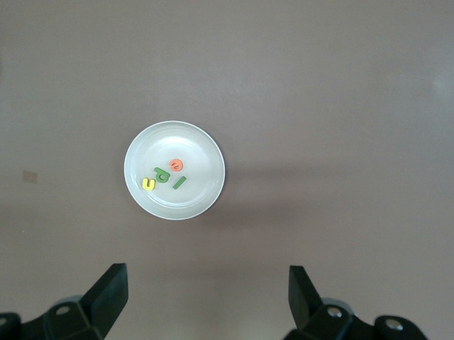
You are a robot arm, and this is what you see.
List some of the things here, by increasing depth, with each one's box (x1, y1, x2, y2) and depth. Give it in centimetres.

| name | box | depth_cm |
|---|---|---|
| white plate | [124, 121, 225, 220] | 55.8 |
| yellow letter u | [142, 178, 155, 191] | 56.1 |

